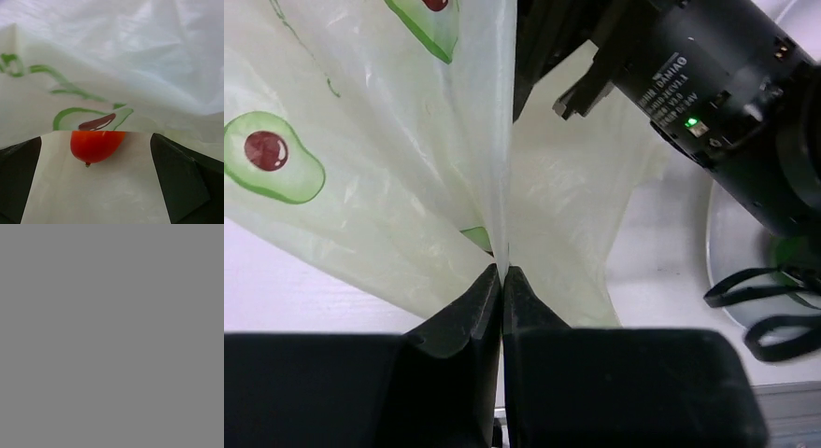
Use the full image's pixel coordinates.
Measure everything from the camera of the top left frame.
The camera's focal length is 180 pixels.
Question: What is the Euclidean distance from the gripper fingertips to the orange-red fake fruit at pixel (96, 144)?
Answer: I estimate 41 millimeters.

